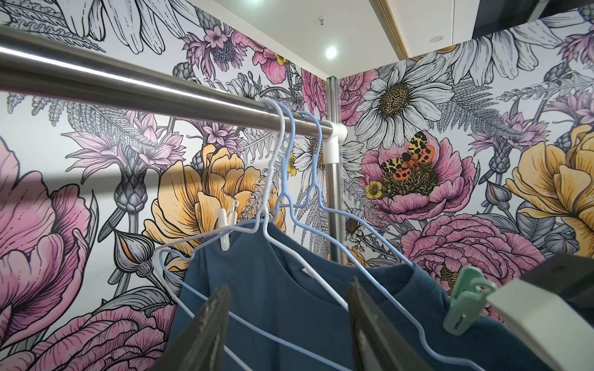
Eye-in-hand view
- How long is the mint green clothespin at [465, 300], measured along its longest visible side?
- 5 centimetres
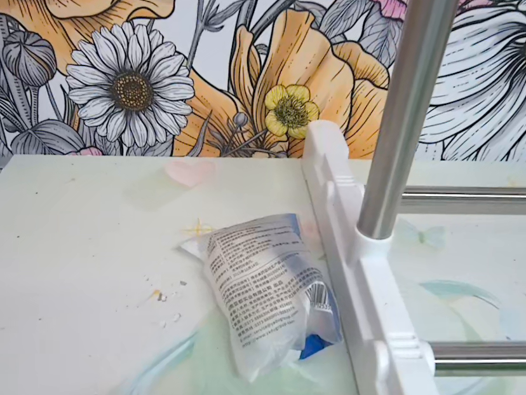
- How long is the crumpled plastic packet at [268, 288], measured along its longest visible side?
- 10 centimetres
